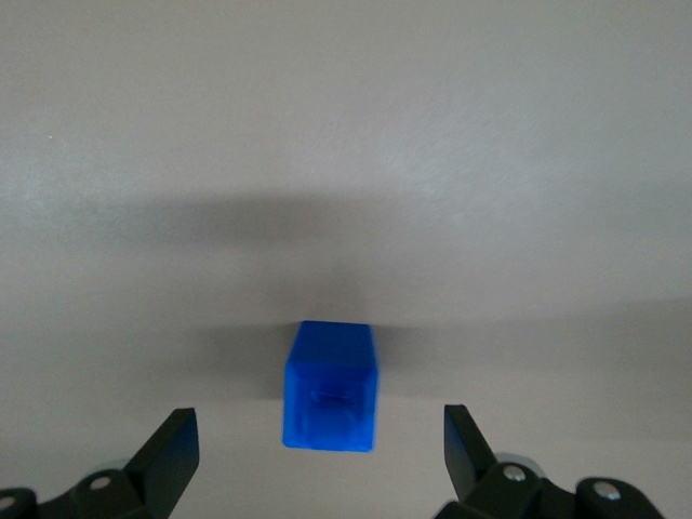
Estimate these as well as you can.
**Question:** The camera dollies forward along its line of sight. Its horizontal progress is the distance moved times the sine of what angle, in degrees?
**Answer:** 9°

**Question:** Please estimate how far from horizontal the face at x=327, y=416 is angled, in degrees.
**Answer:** 5°

